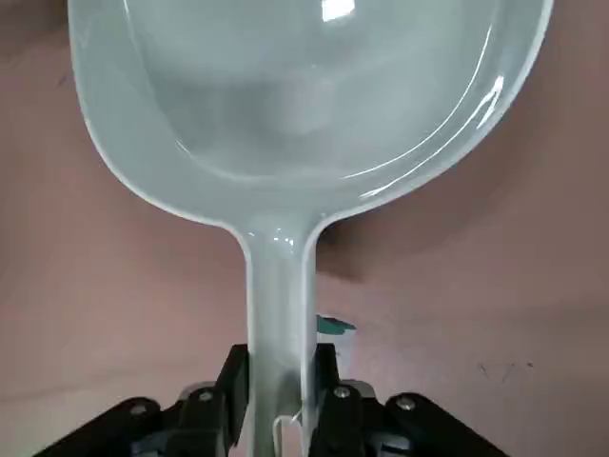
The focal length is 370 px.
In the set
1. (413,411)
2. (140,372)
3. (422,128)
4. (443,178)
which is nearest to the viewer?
(413,411)

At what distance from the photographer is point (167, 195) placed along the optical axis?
16.9cm

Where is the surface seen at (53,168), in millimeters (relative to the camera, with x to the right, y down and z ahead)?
(-180, -44, 262)

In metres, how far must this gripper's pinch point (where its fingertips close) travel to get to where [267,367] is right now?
0.011

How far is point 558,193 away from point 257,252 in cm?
16.9

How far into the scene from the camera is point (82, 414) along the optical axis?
1.080ft

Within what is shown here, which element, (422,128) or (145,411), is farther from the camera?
(422,128)

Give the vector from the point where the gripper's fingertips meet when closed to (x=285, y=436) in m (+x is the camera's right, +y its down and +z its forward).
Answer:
(-0.002, 0.052, 0.033)

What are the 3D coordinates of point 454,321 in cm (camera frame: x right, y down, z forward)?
(9.5, 5.8, 23.4)

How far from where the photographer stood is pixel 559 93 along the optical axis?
0.189 metres

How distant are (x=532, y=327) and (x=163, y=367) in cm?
26.8

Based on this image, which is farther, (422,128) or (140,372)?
(140,372)

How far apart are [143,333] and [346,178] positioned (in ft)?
0.676

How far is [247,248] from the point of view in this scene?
155 millimetres

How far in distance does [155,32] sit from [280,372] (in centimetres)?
18.9

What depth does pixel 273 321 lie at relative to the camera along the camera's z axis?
0.150 metres

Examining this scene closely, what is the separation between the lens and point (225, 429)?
4.21 inches

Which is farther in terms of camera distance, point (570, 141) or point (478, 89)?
point (570, 141)

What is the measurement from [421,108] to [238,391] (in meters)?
0.158

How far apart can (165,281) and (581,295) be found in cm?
27.1

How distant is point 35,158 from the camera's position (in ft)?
0.862

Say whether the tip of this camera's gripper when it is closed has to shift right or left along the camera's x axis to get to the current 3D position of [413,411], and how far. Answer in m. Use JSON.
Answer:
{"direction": "right", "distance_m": 0.037}

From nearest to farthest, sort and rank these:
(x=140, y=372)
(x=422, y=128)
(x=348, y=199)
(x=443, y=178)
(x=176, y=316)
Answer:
(x=348, y=199) → (x=422, y=128) → (x=443, y=178) → (x=176, y=316) → (x=140, y=372)

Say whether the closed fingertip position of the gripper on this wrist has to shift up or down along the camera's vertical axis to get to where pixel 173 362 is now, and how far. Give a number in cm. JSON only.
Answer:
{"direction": "down", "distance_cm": 5.0}

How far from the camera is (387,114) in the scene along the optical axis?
0.197m

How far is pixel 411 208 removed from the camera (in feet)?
0.719

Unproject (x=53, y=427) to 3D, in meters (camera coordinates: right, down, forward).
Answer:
(-0.235, 0.184, 0.341)
